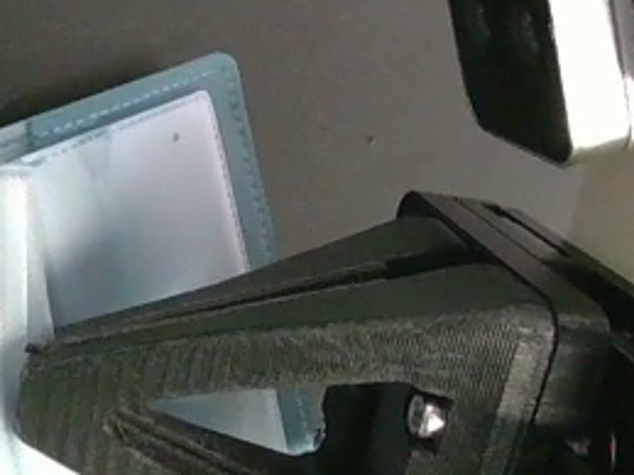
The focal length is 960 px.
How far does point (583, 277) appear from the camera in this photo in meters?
0.163

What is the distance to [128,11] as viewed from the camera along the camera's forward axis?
0.190 metres

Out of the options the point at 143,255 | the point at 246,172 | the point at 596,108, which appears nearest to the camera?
the point at 596,108

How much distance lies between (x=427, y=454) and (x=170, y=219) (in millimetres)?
68

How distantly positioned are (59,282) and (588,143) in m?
0.085

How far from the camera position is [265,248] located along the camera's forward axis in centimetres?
21.0

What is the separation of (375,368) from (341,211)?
0.435ft

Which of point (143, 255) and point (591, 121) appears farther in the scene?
point (143, 255)

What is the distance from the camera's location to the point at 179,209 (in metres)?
0.185

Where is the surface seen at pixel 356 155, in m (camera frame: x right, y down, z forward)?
(0.010, -0.023, 0.279)

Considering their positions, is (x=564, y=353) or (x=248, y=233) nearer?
(x=564, y=353)

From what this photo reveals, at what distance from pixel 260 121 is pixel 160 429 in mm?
100

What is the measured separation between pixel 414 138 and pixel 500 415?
0.604 ft

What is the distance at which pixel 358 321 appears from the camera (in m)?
0.140

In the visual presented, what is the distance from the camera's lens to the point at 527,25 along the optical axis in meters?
0.140

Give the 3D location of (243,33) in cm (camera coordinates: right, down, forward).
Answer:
(-1.8, -4.8, 22.7)

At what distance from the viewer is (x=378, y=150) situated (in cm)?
29.2

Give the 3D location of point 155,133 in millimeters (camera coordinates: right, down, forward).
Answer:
(-30, -20, 179)

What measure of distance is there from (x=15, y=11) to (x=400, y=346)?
87 millimetres

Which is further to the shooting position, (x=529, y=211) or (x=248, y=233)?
(x=529, y=211)

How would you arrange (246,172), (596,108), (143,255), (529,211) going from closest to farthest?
(596,108)
(143,255)
(246,172)
(529,211)

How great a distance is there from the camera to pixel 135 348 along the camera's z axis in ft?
0.470

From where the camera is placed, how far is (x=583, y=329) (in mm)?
141
